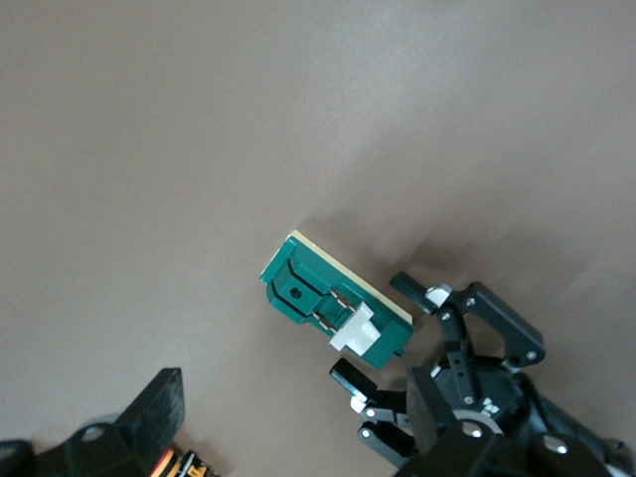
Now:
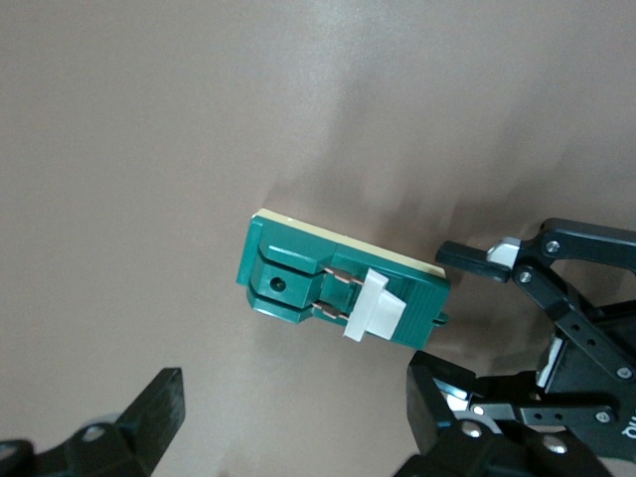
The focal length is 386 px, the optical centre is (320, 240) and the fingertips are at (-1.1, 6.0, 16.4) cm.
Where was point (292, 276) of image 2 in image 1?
[308, 291]
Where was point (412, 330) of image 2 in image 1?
[379, 354]
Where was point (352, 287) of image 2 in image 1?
[345, 311]
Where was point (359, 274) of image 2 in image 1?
[353, 303]
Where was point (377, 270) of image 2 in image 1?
[367, 305]
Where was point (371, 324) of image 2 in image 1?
[351, 341]
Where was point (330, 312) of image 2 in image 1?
[324, 323]
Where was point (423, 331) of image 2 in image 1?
[386, 357]
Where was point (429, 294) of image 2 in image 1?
[397, 332]
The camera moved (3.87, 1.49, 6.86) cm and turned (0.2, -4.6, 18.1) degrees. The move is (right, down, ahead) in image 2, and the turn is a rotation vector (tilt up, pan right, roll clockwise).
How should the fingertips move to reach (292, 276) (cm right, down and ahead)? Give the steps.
Same point in image 1: (308, 291)
Lens distortion: small
With the camera's turn undone = (308, 291) rotated by (-0.2, 4.6, -18.1) degrees = (355, 289)
Parallax in x = 355 − 292 = 63 px
Pixels from centre = 355 − 320 = 35 px
Depth = (focal length × move right − pixels from centre × move ahead) ÷ parallax = (386 × 3.87 − 35 × 6.86) ÷ 63 = (1493.82 − 240.1) ÷ 63 = 1253.72 ÷ 63 = 19.9 cm
Right of the camera = (x − centre x) × depth ÷ focal length = (292 − 320) × 19.9 ÷ 386 = -1.4 cm
Down from the camera = (y − centre y) × depth ÷ focal length = (276 − 240) × 19.9 ÷ 386 = 1.9 cm
Offset = (right, down, depth) − fingertips = (-1.4, 1.9, 19.9) − (-1.1, 6.0, 16.4) = (-0.3, -4.1, 3.5) cm
Between the fingers? no
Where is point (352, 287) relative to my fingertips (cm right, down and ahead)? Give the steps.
Same point in image 1: (345, 311)
Lens distortion: small
With the camera's turn undone = (345, 311) rotated by (-0.2, 4.6, -18.1) degrees = (397, 297)
Parallax in x = 397 − 352 = 45 px
Pixels from centre = 397 − 320 = 77 px
Depth = (focal length × move right − pixels from centre × move ahead) ÷ parallax = (386 × 3.87 − 77 × 6.86) ÷ 45 = (1493.82 − 528.22) ÷ 45 = 965.6 ÷ 45 = 21.5 cm
Right of the camera = (x − centre x) × depth ÷ focal length = (352 − 320) × 21.5 ÷ 386 = 1.8 cm
Down from the camera = (y − centre y) × depth ÷ focal length = (287 − 240) × 21.5 ÷ 386 = 2.6 cm
Offset = (right, down, depth) − fingertips = (1.8, 2.6, 21.5) − (-1.1, 6.0, 16.4) = (2.9, -3.4, 5.1) cm
Between the fingers? no
